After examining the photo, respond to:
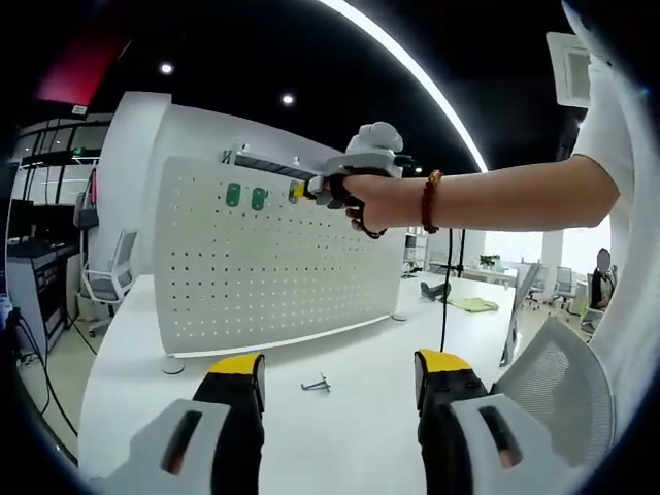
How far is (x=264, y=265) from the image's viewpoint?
41.7 cm

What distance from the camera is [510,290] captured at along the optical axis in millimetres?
1331

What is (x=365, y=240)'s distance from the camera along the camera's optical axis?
0.60 m

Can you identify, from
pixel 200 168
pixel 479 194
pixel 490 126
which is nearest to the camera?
pixel 479 194

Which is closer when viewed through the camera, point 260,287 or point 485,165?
point 260,287

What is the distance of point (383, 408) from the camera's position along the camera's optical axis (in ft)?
0.90

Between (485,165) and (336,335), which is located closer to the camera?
(336,335)

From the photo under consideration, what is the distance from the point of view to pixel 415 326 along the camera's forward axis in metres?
0.65

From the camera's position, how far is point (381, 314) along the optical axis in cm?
70.1

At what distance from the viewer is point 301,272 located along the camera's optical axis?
0.48m

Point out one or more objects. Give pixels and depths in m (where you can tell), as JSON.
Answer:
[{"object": "table", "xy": [125, 371]}, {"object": "spare metal hook", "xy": [316, 385], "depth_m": 0.323}]

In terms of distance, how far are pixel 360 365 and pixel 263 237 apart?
12.84 inches

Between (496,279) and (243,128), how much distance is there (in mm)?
4568

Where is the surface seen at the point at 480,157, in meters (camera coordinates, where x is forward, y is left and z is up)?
(2.742, -2.361, 1.553)

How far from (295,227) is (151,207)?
8.290 ft

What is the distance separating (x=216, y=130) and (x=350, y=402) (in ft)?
10.16

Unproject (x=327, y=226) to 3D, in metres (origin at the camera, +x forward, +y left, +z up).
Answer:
(0.508, 0.019, 0.061)

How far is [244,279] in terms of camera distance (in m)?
0.39
